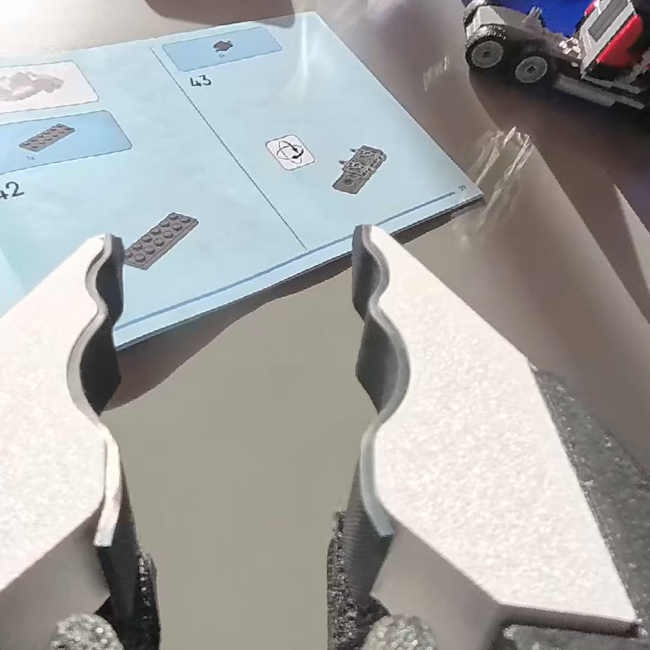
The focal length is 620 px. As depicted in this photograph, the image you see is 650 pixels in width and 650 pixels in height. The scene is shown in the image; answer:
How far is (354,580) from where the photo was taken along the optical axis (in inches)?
6.70

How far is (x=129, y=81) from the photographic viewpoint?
234mm

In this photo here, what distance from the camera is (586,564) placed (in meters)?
0.072

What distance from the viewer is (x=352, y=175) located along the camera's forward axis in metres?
0.252

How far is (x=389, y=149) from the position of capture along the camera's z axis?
269 millimetres

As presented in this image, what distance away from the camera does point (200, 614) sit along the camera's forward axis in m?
0.152

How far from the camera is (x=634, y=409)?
9.58 inches
